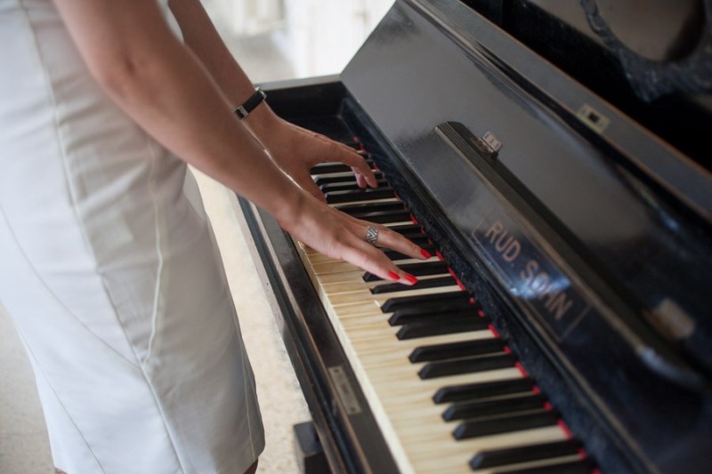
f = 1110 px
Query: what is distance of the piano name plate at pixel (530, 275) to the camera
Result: 38.7 in
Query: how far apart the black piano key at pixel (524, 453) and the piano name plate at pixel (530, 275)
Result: 6.6 in
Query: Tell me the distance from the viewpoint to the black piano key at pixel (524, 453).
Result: 35.2 in
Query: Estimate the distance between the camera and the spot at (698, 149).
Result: 38.7 in
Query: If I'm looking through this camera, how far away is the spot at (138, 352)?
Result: 40.8 in
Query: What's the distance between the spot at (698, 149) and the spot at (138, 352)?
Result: 21.3 in
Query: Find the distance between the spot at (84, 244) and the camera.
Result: 38.3 in
